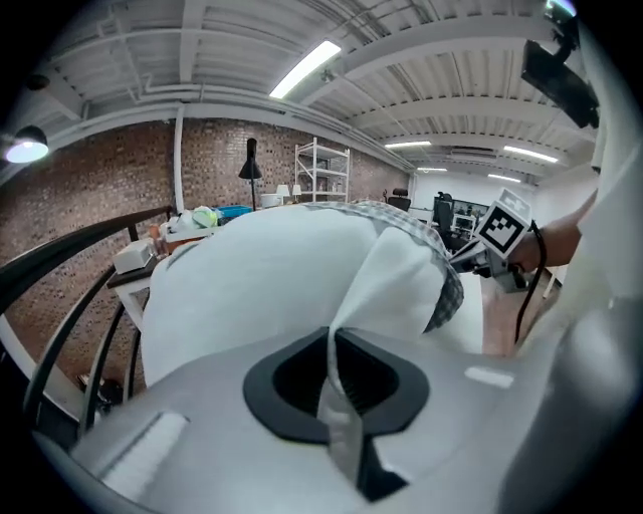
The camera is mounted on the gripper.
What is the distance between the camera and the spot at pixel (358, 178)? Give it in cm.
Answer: Around 425.3 cm.
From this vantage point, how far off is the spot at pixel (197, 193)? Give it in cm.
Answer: Its depth is about 191.7 cm.
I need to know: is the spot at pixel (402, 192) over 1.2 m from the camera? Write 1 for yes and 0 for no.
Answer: 1
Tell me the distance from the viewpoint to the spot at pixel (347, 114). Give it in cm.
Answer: I'd estimate 286.9 cm.
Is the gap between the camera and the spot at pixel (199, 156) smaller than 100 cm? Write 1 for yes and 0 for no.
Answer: 0
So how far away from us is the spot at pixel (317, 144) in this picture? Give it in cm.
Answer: Roughly 308.1 cm from the viewpoint.
